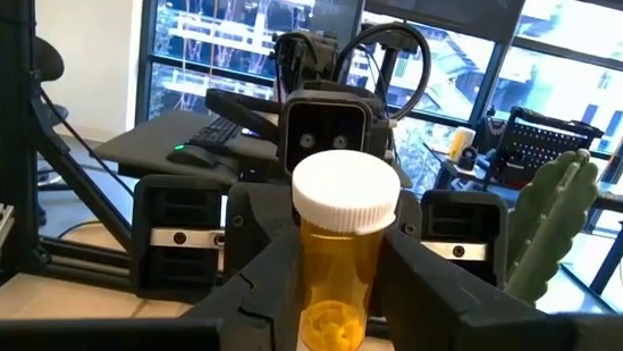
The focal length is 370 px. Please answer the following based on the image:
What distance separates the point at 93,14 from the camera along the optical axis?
3.077m

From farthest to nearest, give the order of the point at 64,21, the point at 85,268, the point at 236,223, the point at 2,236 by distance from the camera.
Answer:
the point at 64,21 → the point at 85,268 → the point at 2,236 → the point at 236,223

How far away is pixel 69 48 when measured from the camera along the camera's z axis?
3148 millimetres

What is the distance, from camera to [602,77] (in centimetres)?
338.6

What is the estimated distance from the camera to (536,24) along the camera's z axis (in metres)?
3.272

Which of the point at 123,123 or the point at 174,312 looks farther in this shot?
the point at 123,123

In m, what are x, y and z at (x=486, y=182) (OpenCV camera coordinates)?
(0.980, 0.038, 2.063)

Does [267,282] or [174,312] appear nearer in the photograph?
[267,282]

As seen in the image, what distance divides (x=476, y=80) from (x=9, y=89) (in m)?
3.619

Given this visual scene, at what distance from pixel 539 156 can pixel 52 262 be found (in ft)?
7.402

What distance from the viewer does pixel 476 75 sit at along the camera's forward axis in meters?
3.409

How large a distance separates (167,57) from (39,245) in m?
3.262

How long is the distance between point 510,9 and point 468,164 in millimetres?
1857

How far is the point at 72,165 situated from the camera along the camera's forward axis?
1.591ft

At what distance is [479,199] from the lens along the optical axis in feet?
0.623

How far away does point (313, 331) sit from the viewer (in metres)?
0.104

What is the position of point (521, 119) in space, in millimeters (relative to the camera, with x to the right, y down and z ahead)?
(1173, -311, 2053)

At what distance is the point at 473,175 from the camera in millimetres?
2105

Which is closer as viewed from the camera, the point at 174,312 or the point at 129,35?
the point at 174,312

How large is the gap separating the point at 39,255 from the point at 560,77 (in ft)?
13.376

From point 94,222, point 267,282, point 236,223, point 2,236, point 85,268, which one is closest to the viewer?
point 267,282

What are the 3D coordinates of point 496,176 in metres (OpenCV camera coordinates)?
(1.030, 0.006, 2.047)

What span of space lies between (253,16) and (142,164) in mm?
2838
